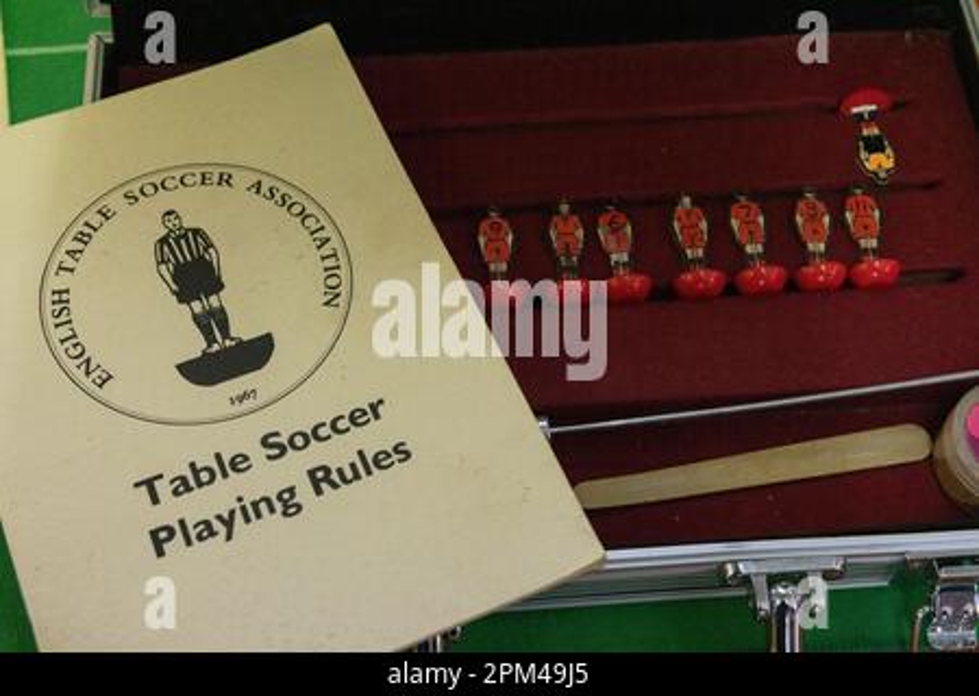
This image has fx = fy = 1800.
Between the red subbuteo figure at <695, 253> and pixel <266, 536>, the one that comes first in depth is pixel <266, 536>.
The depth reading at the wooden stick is 530 millimeters.
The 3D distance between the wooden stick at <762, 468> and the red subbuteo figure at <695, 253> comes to 70 millimeters.
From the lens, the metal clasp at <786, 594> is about 504 millimeters away.
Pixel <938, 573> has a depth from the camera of 507 millimeters.
